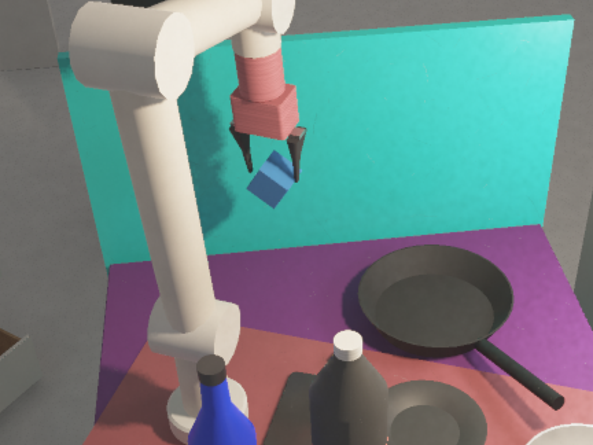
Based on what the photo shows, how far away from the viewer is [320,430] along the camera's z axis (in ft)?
3.318

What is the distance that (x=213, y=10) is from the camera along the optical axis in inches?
40.48

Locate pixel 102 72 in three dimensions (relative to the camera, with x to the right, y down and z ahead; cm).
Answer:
(-18.5, -14.3, 90.4)

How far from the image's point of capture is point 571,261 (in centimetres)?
281.6

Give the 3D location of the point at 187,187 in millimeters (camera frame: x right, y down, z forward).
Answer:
(-119, -38, 1024)

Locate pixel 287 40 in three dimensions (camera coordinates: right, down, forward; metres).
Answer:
(-0.013, -0.268, 1.391)

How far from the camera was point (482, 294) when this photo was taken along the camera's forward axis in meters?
1.476

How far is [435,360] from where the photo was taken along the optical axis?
1370 millimetres

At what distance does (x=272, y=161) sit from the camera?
1364 millimetres

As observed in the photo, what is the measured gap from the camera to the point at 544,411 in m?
1.278

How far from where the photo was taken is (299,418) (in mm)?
1280

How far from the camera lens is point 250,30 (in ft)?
3.901
